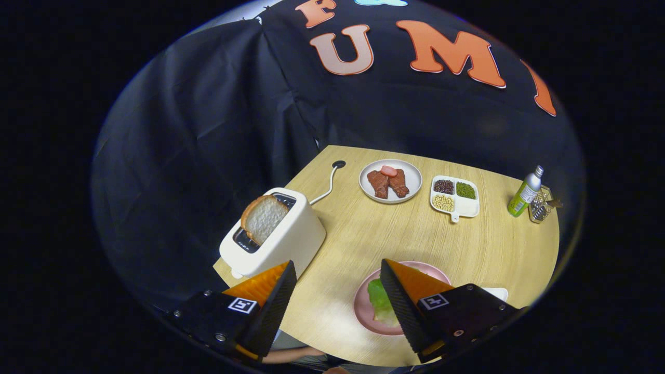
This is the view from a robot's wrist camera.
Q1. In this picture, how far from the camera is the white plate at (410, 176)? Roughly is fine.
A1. ~0.54 meters

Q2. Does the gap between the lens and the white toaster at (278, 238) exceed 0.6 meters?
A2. no

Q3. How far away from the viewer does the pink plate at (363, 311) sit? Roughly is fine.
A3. ~0.26 meters

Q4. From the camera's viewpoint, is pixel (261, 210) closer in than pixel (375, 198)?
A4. yes

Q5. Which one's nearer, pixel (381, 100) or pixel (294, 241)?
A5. pixel (294, 241)

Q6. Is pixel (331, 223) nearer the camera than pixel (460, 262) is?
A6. no

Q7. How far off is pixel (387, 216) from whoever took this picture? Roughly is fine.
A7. ~0.45 meters

